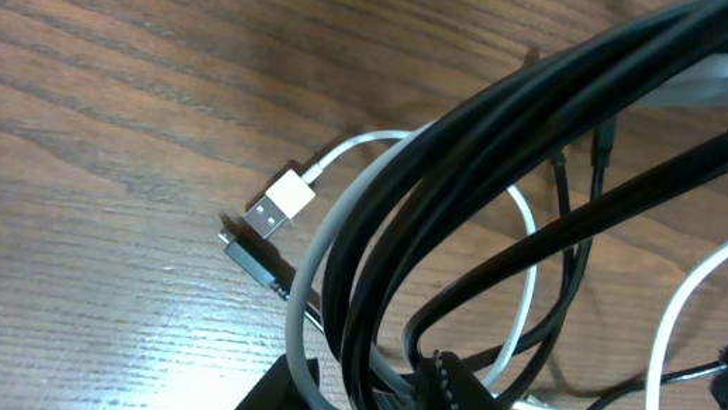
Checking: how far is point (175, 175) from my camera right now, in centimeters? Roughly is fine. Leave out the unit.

17

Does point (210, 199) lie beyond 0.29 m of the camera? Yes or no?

no

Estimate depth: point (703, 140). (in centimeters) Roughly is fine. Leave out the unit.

22

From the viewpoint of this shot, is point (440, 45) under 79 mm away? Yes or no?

no

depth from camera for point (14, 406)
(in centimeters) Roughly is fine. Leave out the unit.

16

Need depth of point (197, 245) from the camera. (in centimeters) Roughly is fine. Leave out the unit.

17

